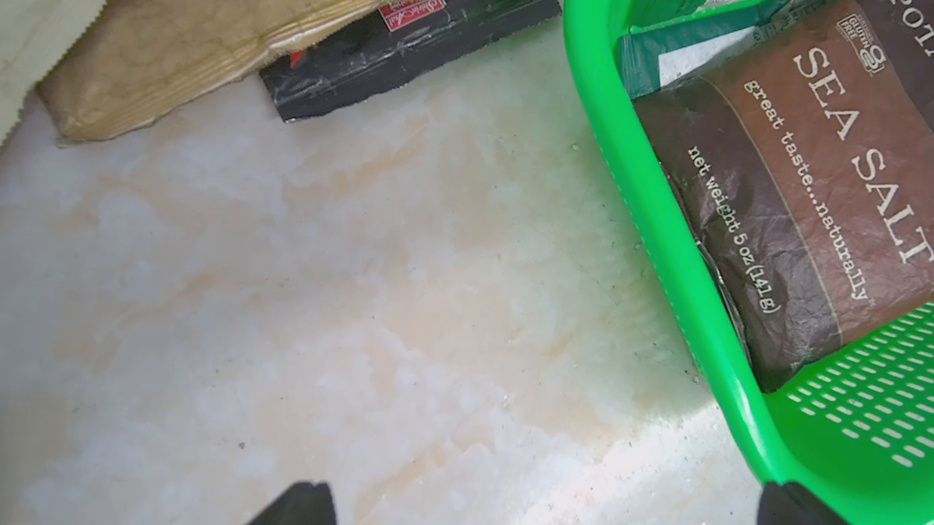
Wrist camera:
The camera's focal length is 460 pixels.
Aligning the TCP with the green basket @ (x=918, y=419) requires a shift to the right.
The approach depth from the fingertips to the green basket @ (x=918, y=419) is about 8.9 cm.
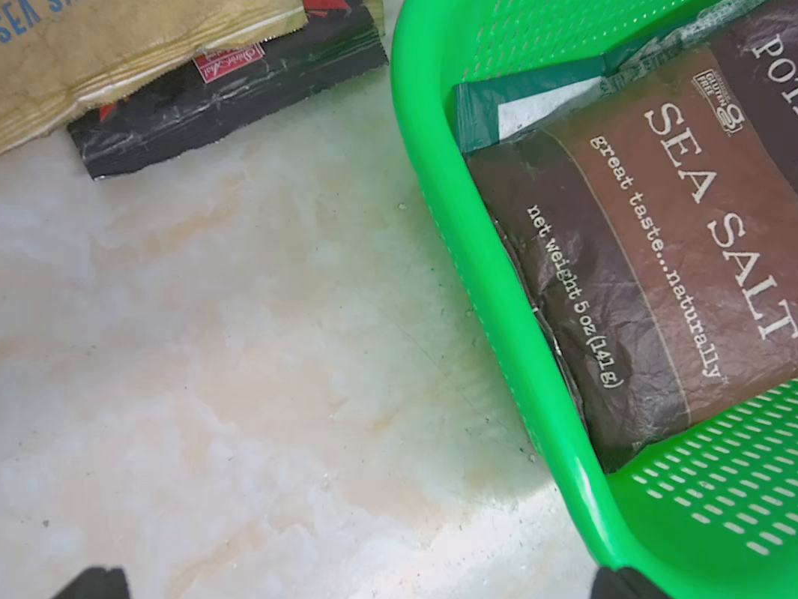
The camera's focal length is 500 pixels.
Aligning the TCP with the green basket @ (x=779, y=502) requires a shift to the right.
The approach depth from the fingertips to the green basket @ (x=779, y=502) is about 8.8 cm.
